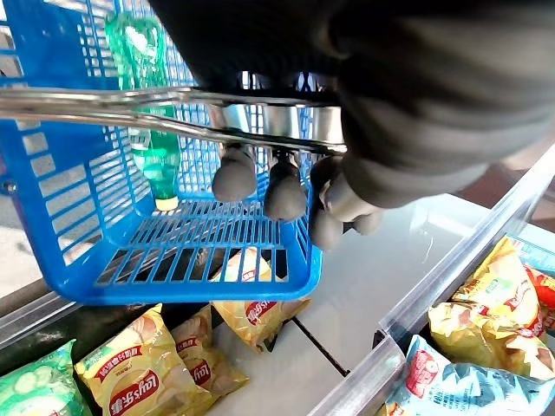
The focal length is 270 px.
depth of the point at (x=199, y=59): 0.08 metres
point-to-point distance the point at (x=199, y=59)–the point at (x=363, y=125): 0.05 metres
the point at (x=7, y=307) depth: 0.55 metres
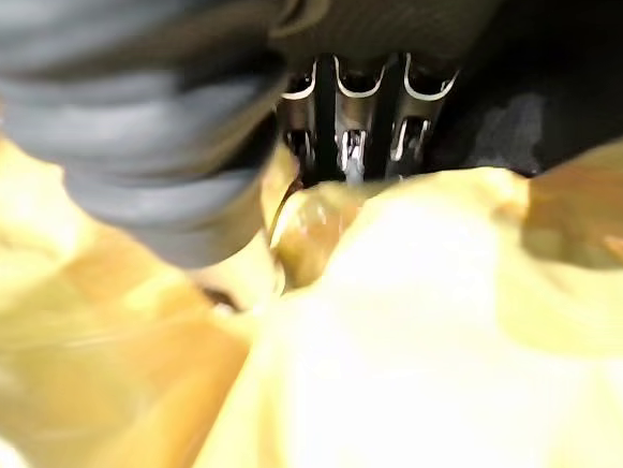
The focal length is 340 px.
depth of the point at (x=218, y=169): 0.07 metres
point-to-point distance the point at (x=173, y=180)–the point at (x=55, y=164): 0.02 metres
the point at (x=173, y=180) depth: 0.07 metres
